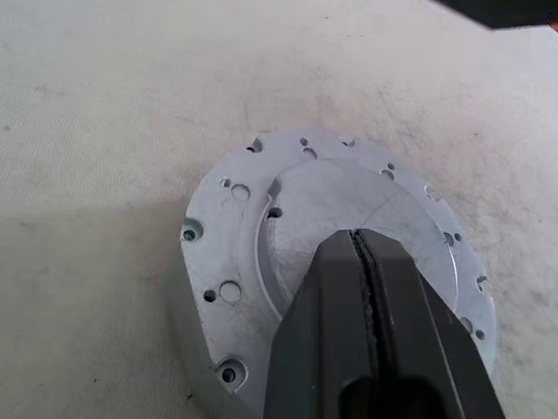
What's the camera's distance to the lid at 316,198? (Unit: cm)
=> roughly 11.4 cm
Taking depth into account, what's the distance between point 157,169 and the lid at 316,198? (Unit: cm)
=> roughly 6.0 cm
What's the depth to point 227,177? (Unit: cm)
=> roughly 10.9 cm
